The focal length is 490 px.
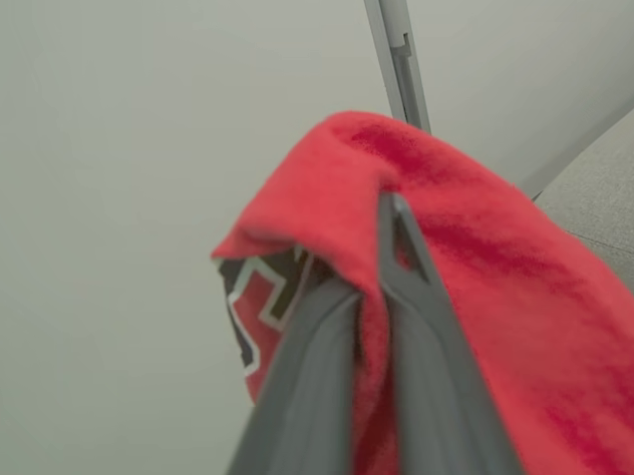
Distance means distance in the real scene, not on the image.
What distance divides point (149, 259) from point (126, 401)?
0.540 ft

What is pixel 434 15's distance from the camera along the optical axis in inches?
27.12

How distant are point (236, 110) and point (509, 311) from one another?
509 millimetres

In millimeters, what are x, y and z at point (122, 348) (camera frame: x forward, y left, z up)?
(572, 205, -116)

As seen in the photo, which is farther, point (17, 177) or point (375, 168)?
point (17, 177)

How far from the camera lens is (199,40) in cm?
51.3

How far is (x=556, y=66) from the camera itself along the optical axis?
90.5 cm

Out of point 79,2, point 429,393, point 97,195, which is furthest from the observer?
point 97,195

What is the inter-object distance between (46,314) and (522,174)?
0.812 meters

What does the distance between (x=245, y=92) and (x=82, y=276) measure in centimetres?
25.3

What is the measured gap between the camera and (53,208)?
0.490 meters

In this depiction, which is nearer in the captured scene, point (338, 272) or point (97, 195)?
point (338, 272)

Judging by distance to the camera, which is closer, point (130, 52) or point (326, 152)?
point (326, 152)

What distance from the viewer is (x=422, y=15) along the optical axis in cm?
67.5

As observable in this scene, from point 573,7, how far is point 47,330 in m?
1.021

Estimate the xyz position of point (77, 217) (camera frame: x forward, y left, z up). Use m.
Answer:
(0.505, 0.229, 0.021)

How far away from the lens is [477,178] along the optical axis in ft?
0.349

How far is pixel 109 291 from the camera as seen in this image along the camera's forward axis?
0.545 metres

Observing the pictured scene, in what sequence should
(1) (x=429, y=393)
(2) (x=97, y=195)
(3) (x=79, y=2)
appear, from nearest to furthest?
1. (1) (x=429, y=393)
2. (3) (x=79, y=2)
3. (2) (x=97, y=195)

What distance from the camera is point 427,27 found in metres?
0.686

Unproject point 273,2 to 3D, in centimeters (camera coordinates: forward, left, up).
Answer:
(54.3, 5.1, 27.1)

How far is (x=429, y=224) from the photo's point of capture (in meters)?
0.102

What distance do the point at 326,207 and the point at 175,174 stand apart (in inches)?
19.03
